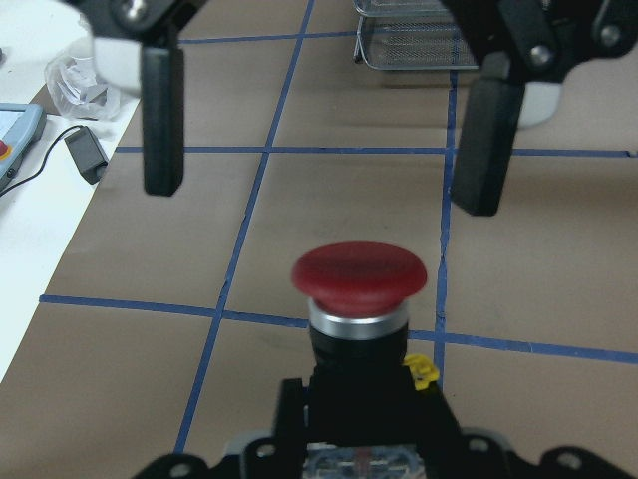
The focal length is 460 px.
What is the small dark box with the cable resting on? It's on the white surface at the left.
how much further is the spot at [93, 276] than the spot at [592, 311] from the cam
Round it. 13 centimeters
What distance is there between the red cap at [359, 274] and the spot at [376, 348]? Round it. 2 centimeters
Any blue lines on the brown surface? Yes, there are.
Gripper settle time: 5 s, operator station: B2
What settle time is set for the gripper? The gripper settle time is 5 s.
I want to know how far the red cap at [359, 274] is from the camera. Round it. 13 centimeters
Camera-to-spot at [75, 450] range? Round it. 47 centimeters
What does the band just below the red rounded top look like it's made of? It looks like shiny metal.
